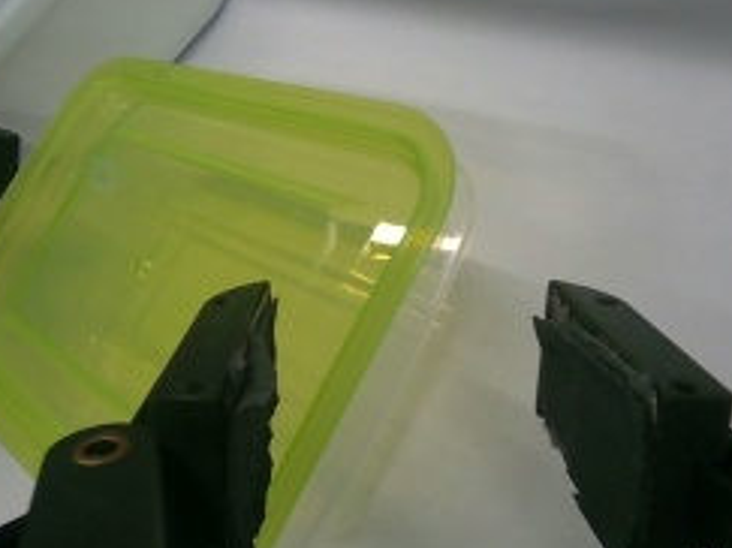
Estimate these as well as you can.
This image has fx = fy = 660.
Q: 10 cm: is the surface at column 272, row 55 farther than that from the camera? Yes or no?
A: Yes
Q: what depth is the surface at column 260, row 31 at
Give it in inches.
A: 10.2 in
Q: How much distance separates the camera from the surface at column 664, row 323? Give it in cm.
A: 14.7 cm
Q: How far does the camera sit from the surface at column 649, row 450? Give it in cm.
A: 7.0 cm
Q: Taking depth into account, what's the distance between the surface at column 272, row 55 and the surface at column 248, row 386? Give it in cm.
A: 19.5 cm
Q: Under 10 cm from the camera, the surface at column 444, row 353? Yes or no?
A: No
